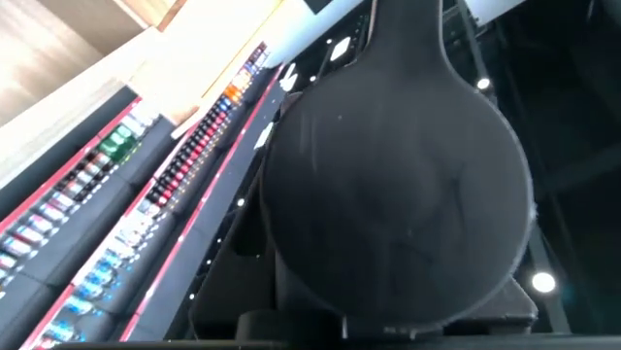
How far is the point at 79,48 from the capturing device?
0.680 metres

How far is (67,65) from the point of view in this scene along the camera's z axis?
64.4 centimetres

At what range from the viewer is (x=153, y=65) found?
737mm

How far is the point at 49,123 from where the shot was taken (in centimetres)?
46.2

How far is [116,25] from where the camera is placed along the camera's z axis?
664 millimetres

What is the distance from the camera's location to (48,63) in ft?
2.027

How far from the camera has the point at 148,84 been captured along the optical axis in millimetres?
771

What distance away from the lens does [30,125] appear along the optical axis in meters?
0.428

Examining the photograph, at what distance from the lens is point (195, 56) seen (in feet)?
3.123
